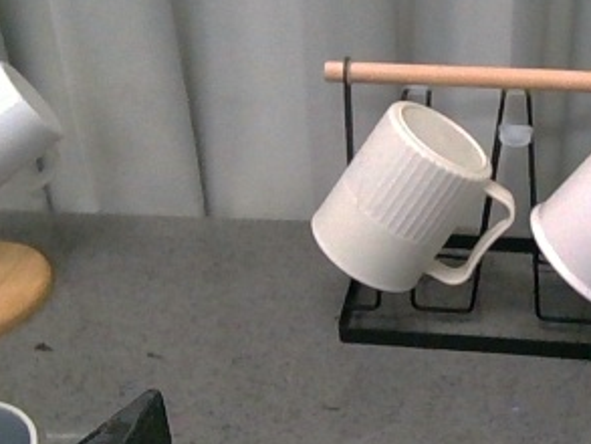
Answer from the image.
What depth does the camera see point (313, 176) at?
Options: 2397 mm | 1041 mm | 1579 mm | 685 mm

685 mm

Tell me the distance from the camera to point (271, 386).
Options: 1749 mm | 287 mm | 957 mm | 524 mm

524 mm

Find the depth of point (243, 249).
Options: 1231 mm | 2254 mm | 673 mm | 368 mm

673 mm

At what distance from the camera does point (226, 154) appear?
Options: 1402 mm | 707 mm

707 mm

Which is nearer to the camera, would you say: point (120, 103) or point (392, 436)?
Options: point (392, 436) | point (120, 103)

point (392, 436)

Point (458, 140): less than 280 mm from camera?
Options: No | Yes

No

How far do you reckon point (120, 103) is from point (313, 176)?
Options: 167 mm | 408 mm | 261 mm

167 mm

